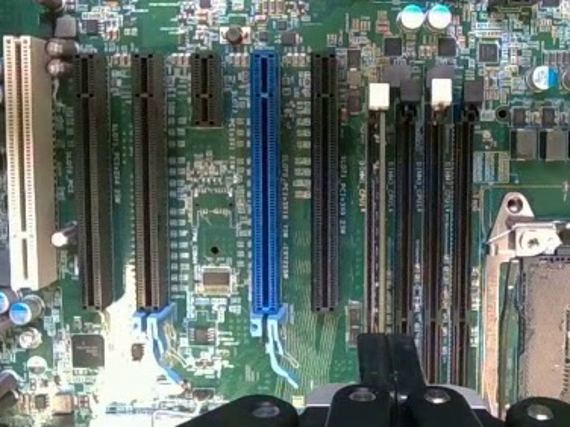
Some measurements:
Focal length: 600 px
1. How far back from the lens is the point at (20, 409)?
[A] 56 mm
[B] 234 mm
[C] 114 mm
[B]
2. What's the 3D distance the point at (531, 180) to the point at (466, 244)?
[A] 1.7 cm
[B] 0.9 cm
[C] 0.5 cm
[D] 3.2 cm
[D]
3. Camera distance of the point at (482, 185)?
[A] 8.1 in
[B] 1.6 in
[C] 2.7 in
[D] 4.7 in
[A]
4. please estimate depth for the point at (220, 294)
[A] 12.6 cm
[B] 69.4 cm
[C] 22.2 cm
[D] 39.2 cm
[C]
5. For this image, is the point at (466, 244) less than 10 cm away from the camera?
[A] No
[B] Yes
[A]
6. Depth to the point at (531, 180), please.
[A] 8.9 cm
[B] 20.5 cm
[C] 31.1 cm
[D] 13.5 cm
[B]
